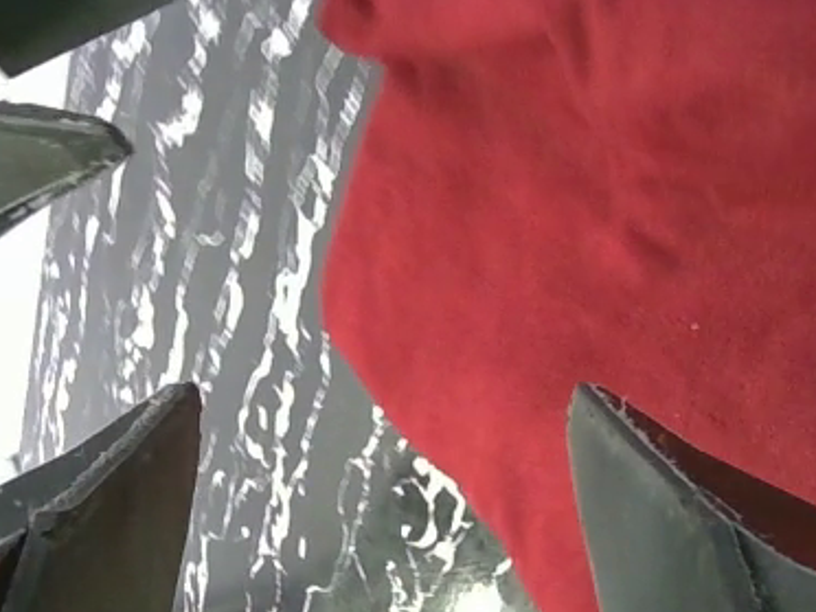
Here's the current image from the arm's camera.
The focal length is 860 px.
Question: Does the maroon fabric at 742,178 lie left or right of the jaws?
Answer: Right.

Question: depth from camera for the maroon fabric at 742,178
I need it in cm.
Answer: About 19.0 centimeters.

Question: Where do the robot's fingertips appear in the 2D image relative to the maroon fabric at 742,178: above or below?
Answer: Below.

